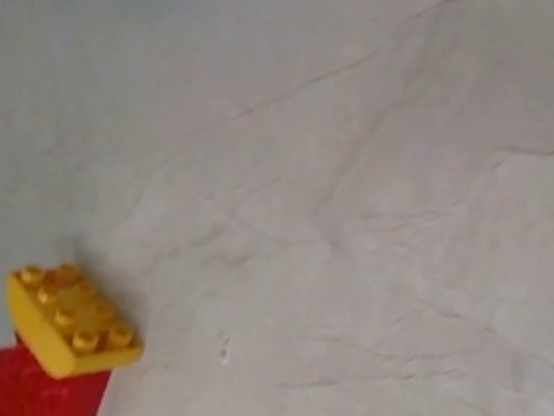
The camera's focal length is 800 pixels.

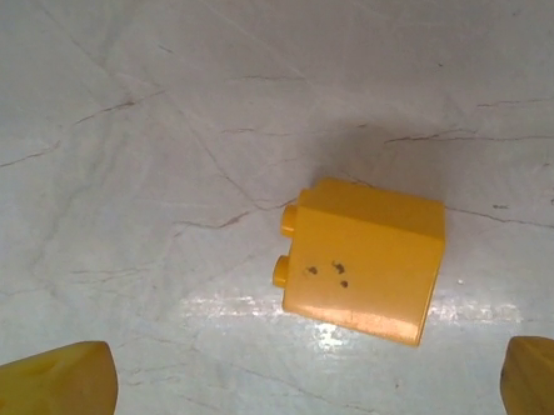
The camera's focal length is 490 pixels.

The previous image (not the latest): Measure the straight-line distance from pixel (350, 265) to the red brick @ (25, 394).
around 195 millimeters
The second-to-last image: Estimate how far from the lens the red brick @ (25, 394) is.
around 377 millimeters
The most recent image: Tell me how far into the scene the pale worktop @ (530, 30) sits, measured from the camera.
around 126 millimeters
